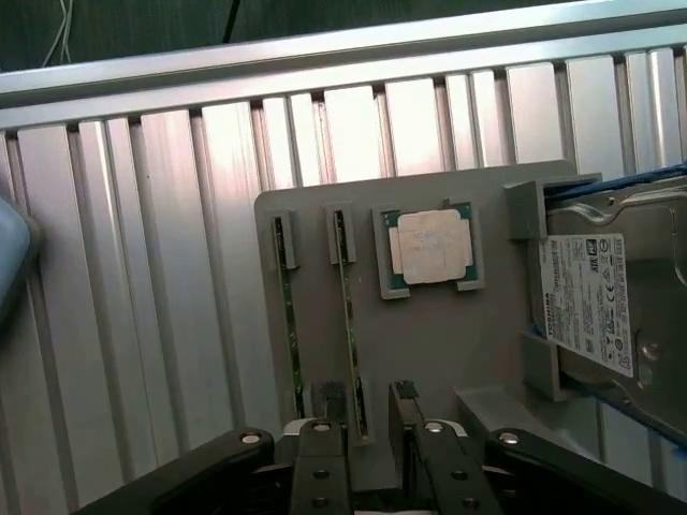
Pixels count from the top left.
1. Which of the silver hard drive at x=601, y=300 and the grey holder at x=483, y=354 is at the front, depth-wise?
the silver hard drive
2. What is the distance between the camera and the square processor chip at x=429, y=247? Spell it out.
twenty-six centimetres
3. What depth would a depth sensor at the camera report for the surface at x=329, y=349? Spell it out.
twenty-seven centimetres
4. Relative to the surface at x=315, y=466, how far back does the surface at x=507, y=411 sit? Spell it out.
fifteen centimetres
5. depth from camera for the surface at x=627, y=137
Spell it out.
twenty-eight centimetres
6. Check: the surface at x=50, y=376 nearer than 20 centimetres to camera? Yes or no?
no
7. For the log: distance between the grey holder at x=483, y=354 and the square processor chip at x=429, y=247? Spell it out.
eight centimetres
